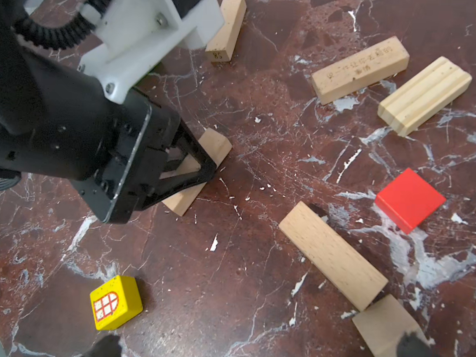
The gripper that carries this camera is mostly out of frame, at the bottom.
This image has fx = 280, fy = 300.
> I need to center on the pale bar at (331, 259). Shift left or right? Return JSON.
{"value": "right"}
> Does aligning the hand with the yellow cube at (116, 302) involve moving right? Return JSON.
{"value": false}
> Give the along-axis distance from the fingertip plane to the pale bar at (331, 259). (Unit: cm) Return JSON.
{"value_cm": 8.6}
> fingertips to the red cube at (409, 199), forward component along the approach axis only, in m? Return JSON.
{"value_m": 0.101}
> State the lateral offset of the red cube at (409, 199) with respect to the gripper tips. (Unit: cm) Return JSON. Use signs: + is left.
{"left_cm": -10.5}
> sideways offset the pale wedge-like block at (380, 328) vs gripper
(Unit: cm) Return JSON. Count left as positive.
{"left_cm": -7.6}
